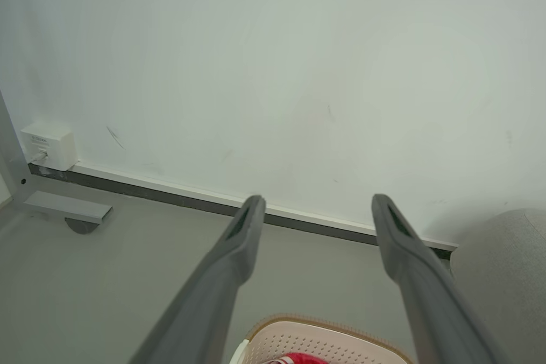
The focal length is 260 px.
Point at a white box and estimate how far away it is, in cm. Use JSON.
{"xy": [47, 135], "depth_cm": 56.3}
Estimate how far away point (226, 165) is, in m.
0.657
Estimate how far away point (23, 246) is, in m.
0.519
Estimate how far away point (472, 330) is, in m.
0.054
